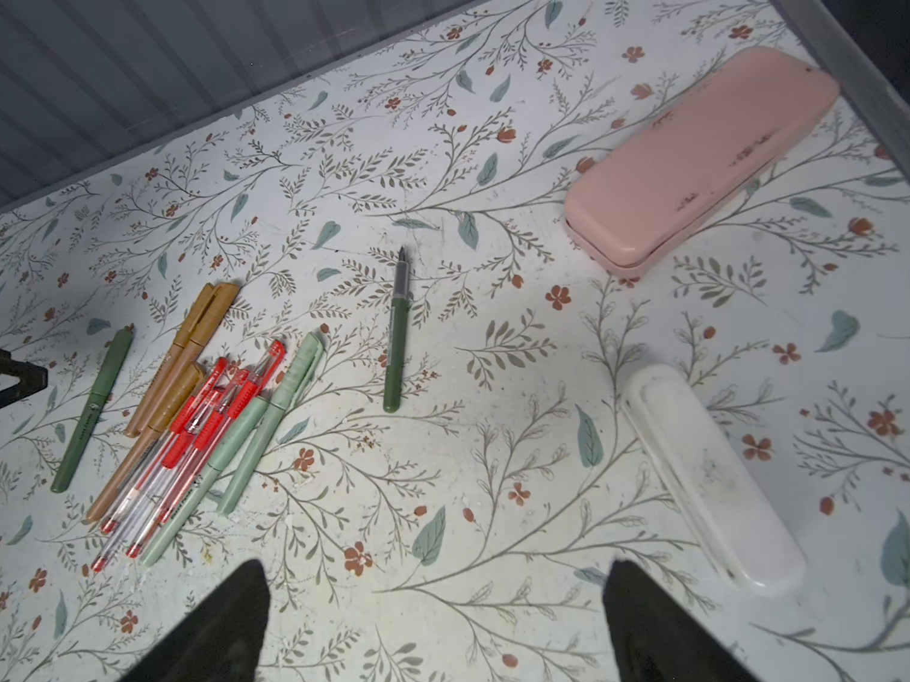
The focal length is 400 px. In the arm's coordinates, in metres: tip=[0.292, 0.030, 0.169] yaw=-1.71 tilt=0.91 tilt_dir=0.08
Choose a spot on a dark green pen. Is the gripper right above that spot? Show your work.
Dark green pen: at (398, 312)
Spot straight below the gripper: (518, 563)
Error right in the picture ≈ -0.078 m
Error up in the picture ≈ 0.157 m
Picture right, in the arm's axes = (cos(yaw), sin(yaw)) = (cos(-1.71), sin(-1.71)) = (-0.139, -0.990)
Picture up, in the arm's axes = (-sin(yaw), cos(yaw)) = (0.990, -0.139)
Move = error right × picture right + error up × picture up = -0.078 × (-0.139, -0.990) + 0.157 × (0.990, -0.139) = (0.166, 0.055) m
Goal = tip + move = (0.292, 0.030) + (0.166, 0.055) = (0.458, 0.085) m
Distance to move = √(0.166² + 0.055²) = 0.175 m
Lined up (within 0.02 m)? 0.175 ≥ 0.02, so no
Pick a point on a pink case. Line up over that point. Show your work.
Pink case: at (644, 199)
Spot straight below the gripper: (518, 563)
Error right in the picture ≈ 0.094 m
Error up in the picture ≈ 0.193 m
Picture right, in the arm's axes = (cos(yaw), sin(yaw)) = (cos(-1.71), sin(-1.71)) = (-0.139, -0.990)
Picture up, in the arm's axes = (-sin(yaw), cos(yaw)) = (0.990, -0.139)
Move = error right × picture right + error up × picture up = 0.094 × (-0.139, -0.990) + 0.193 × (0.990, -0.139) = (0.178, -0.120) m
Goal = tip + move = (0.292, 0.030) + (0.178, -0.120) = (0.470, -0.090) m
Distance to move = √(0.178² + (-0.120)²) = 0.215 m
Lined up before moving (within 0.02 m)? 0.215 ≥ 0.02, so no
